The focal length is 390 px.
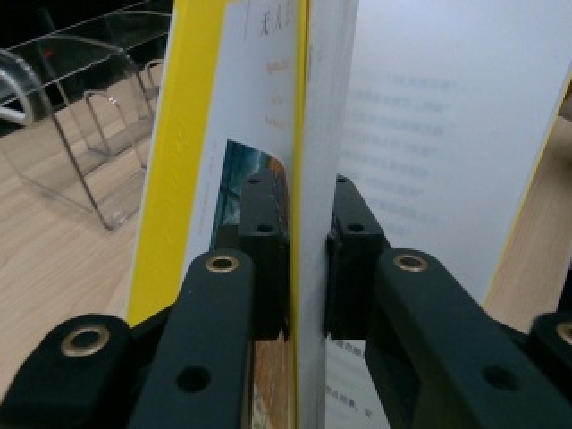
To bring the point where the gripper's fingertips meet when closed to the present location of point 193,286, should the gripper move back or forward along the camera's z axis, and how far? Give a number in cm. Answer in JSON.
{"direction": "back", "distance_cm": 4.2}

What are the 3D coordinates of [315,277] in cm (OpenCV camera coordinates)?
(0.7, 1.4, 8.8)

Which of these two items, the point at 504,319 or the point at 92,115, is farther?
the point at 92,115

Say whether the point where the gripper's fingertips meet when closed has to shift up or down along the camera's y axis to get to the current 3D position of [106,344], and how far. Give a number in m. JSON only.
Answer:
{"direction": "down", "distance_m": 0.018}

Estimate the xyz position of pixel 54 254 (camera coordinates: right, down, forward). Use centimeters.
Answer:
(-18.8, 3.3, 30.5)

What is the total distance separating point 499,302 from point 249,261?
0.710 feet

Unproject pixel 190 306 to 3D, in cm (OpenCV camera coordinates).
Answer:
(-1.6, 1.6, 6.5)

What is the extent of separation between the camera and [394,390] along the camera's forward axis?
73mm

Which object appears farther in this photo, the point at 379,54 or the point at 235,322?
the point at 379,54

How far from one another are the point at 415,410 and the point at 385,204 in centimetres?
9.1

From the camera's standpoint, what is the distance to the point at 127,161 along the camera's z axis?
403 millimetres

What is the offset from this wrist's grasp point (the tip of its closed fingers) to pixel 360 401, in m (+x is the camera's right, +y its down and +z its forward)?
(0.023, 0.068, 0.034)

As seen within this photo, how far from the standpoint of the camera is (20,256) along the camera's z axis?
30.7 cm

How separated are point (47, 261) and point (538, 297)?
1.146 feet

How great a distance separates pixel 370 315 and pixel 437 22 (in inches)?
4.47

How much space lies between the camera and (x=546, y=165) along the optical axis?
1.109ft

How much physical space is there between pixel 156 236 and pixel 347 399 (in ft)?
0.338

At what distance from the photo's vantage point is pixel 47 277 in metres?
0.287

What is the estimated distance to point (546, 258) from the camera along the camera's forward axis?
263 millimetres

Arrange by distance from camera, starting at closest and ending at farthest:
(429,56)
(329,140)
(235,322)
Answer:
1. (235,322)
2. (329,140)
3. (429,56)

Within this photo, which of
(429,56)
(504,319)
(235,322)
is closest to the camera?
(235,322)

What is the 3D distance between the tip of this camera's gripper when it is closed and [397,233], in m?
0.050

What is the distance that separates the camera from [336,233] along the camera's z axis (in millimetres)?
88

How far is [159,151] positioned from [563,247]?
0.879 ft

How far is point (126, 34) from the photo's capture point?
0.398 m

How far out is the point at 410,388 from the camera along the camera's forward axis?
0.235 feet
